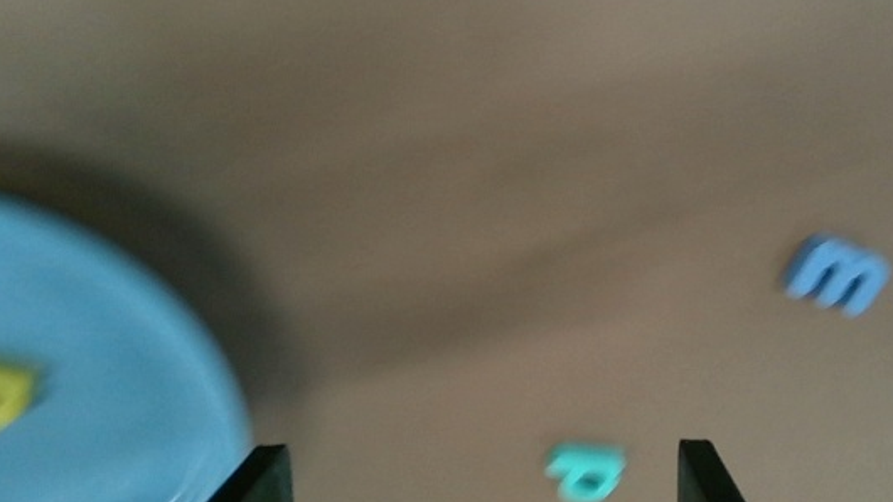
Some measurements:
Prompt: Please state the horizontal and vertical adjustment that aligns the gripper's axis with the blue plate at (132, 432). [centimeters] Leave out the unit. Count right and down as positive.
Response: (-14.1, 3.0)

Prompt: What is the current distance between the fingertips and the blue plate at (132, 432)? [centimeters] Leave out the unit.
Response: 16.5

